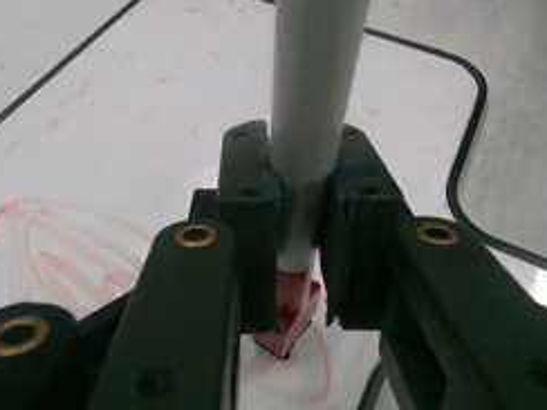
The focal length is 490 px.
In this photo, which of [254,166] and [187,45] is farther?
[187,45]

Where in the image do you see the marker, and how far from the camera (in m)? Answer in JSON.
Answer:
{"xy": [326, 70], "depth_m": 0.074}

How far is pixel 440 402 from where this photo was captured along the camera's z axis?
0.070 meters

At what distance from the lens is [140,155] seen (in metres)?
0.171

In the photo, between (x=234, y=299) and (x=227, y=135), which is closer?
(x=234, y=299)

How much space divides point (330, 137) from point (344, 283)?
0.026 m

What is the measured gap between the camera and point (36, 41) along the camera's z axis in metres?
0.210

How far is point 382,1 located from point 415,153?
100 millimetres

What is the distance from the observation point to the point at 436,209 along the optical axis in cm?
16.0

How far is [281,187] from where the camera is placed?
0.309ft

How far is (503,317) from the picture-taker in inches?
2.39

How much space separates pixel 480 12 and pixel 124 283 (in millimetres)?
203

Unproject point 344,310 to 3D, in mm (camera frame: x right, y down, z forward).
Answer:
(13, 19, 89)

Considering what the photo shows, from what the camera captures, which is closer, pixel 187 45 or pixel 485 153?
pixel 485 153

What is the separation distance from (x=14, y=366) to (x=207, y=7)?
0.197 metres

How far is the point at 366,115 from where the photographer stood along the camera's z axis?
0.184 meters

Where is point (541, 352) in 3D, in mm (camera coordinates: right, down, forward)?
(30, 17, 55)

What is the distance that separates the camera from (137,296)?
63 millimetres
